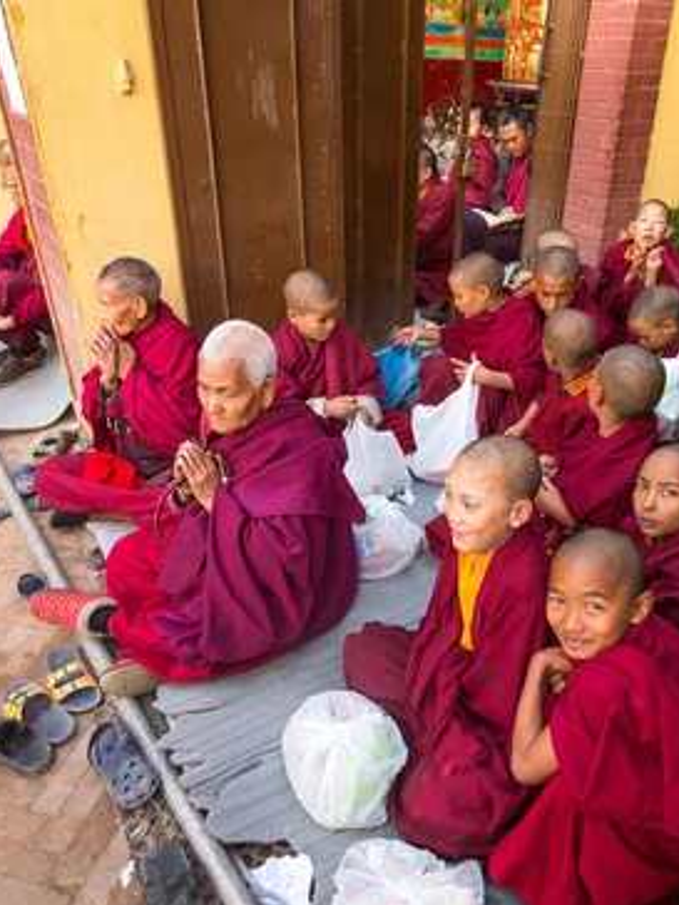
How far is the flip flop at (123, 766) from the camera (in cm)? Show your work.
Edge pixels: (96, 724), (147, 803)
True size across the view ≈ 36.6 cm
Size in pixels = sqrt((147 - 96)^2 + (803 - 724)^2) = 94 px
Focal length ≈ 700 px
Depth = focal length * true size / size in pixels = 700 * 36.6 / 94 = 272.6 cm
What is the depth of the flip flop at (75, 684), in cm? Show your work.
Edge pixels: (56, 647), (84, 713)
True size across the view ≈ 31.2 cm
Size in pixels = sqrt((84 - 56)^2 + (713 - 647)^2) = 72 px
Depth = focal length * true size / size in pixels = 700 * 31.2 / 72 = 303.3 cm
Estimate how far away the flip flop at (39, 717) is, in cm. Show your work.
Edge pixels: (5, 690), (76, 733)
True size across the view ≈ 34.8 cm
Size in pixels = sqrt((76 - 5)^2 + (733 - 690)^2) = 83 px
Depth = focal length * true size / size in pixels = 700 * 34.8 / 83 = 293.5 cm
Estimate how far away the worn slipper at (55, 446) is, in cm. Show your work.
Edge pixels: (31, 450), (80, 437)
True size across the view ≈ 34.8 cm
Size in pixels = sqrt((80 - 31)^2 + (450 - 437)^2) = 51 px
Depth = focal length * true size / size in pixels = 700 * 34.8 / 51 = 477.6 cm
